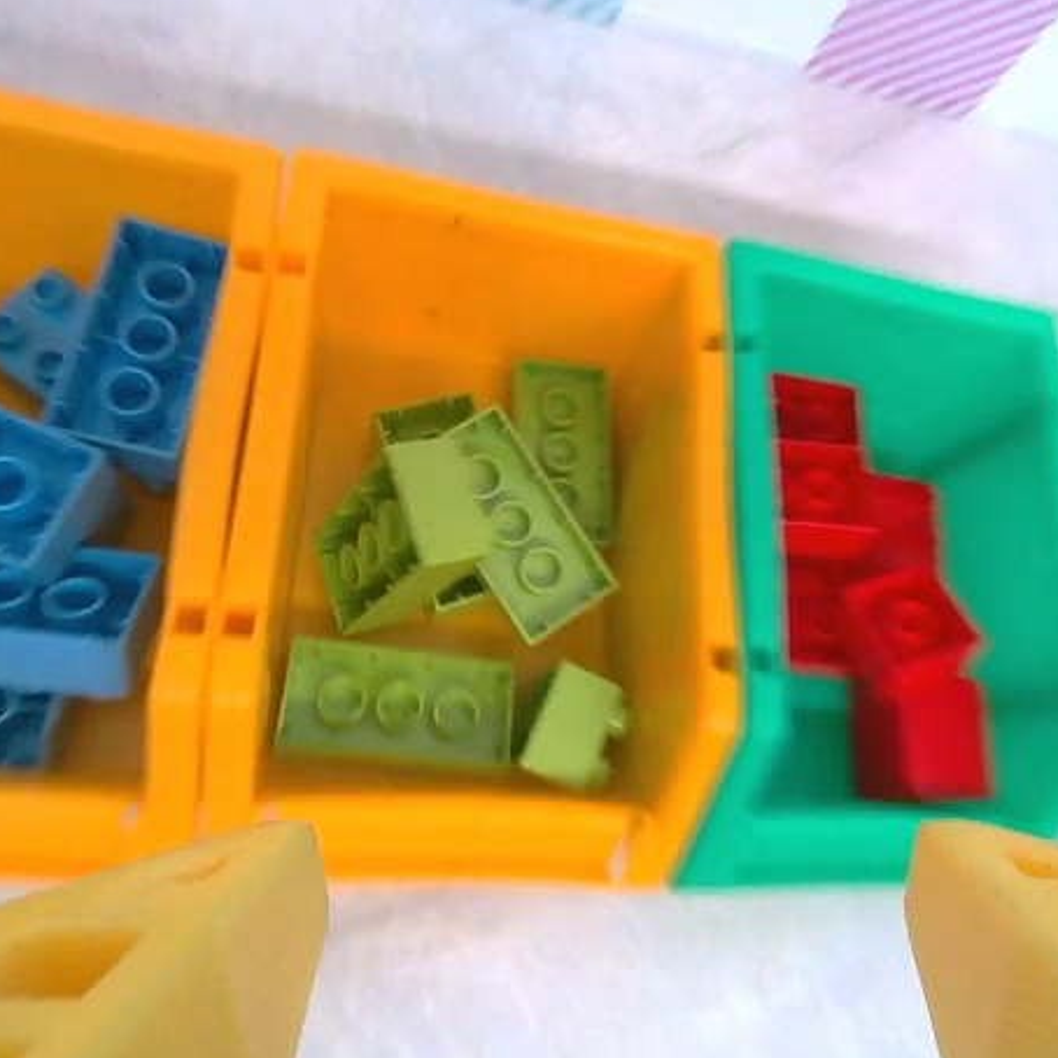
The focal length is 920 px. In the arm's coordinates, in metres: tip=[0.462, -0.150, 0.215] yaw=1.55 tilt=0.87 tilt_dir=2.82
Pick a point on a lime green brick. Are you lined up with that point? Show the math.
Lime green brick: at (355, 702)
Spot straight below the gripper: (410, 875)
Error right in the picture ≈ -0.017 m
Error up in the picture ≈ 0.045 m
Picture right, in the arm's axes = (cos(yaw), sin(yaw)) = (cos(1.55), sin(1.55)) = (0.021, 1.000)
Picture up, in the arm's axes = (-sin(yaw), cos(yaw)) = (-1.000, 0.021)
Move = error right × picture right + error up × picture up = -0.017 × (0.021, 1.000) + 0.045 × (-1.000, 0.021) = (-0.045, -0.016) m
Goal = tip + move = (0.462, -0.150) + (-0.045, -0.016) = (0.417, -0.166) m
Length of the move = √((-0.045)² + (-0.016)²) = 0.048 m
Lined up (within 0.02 m)? 0.048 ≥ 0.02, so no
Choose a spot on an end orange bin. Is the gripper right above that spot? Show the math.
End orange bin: at (418, 287)
Spot straight below the gripper: (410, 875)
Error right in the picture ≈ -0.011 m
Error up in the picture ≈ 0.164 m
Picture right, in the arm's axes = (cos(yaw), sin(yaw)) = (cos(1.55), sin(1.55)) = (0.021, 1.000)
Picture up, in the arm's axes = (-sin(yaw), cos(yaw)) = (-1.000, 0.021)
Move = error right × picture right + error up × picture up = -0.011 × (0.021, 1.000) + 0.164 × (-1.000, 0.021) = (-0.164, -0.008) m
Goal = tip + move = (0.462, -0.150) + (-0.164, -0.008) = (0.298, -0.158) m
Length of the move = √((-0.164)² + (-0.008)²) = 0.164 m
Lined up (within 0.02 m)? 0.164 ≥ 0.02, so no
